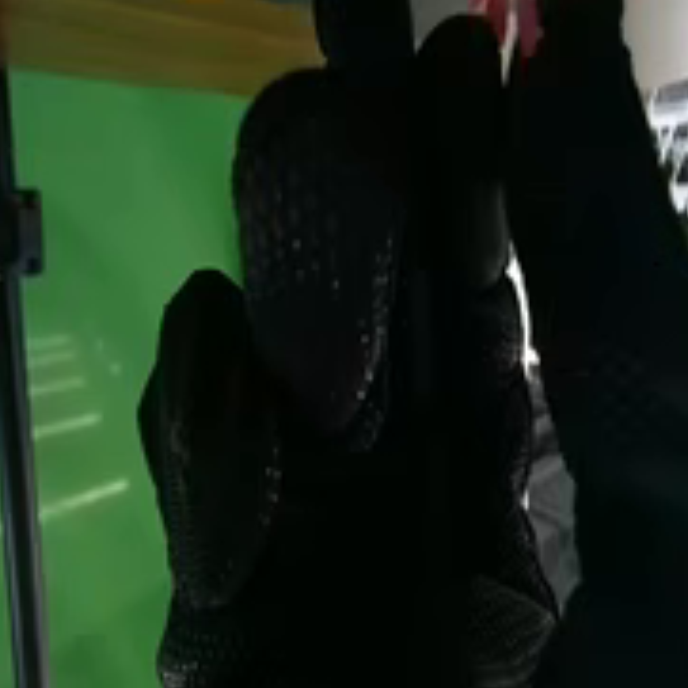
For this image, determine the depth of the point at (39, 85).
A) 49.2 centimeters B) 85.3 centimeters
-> B
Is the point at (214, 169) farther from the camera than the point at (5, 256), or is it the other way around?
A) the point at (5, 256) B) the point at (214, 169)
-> B
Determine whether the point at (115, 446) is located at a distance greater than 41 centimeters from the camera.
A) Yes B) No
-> A
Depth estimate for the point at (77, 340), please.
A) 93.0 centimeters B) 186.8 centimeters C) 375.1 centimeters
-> A
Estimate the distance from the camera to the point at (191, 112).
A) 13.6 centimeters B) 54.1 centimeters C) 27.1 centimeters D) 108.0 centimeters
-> D
